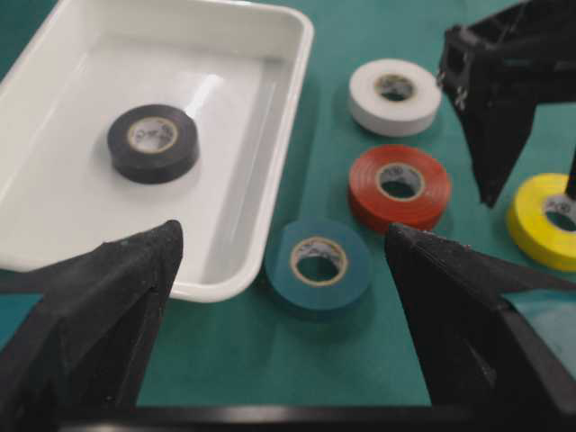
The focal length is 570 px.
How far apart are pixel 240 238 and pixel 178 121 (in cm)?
10.9

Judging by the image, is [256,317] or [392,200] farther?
[392,200]

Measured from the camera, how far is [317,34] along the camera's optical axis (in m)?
0.54

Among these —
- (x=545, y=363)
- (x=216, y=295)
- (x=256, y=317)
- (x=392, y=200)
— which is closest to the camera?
(x=545, y=363)

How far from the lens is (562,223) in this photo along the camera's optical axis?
1.367 ft

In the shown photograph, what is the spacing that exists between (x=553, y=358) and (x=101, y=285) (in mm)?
78

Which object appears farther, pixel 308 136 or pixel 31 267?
pixel 308 136

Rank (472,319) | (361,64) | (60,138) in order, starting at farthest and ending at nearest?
(361,64) > (60,138) > (472,319)

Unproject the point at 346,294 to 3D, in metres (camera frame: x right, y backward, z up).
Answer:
(0.042, -0.355, -0.051)

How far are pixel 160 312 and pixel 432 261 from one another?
69mm

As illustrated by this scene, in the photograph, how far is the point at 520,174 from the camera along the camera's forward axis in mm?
447

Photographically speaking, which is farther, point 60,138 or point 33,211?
point 60,138

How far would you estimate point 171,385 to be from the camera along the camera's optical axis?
1.104 feet

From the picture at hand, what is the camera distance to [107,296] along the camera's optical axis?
4.19 inches

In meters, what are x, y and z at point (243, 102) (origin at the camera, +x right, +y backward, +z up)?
(-0.031, -0.484, 0.093)

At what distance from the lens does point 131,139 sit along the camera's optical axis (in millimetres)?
422

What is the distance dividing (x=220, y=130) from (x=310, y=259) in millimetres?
142

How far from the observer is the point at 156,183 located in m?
0.42

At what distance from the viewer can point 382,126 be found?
0.46m

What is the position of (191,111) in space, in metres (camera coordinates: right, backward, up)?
(-0.073, -0.475, 0.084)

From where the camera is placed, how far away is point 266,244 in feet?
1.30

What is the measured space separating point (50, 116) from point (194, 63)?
0.13 metres

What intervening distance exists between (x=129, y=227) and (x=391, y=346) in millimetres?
195
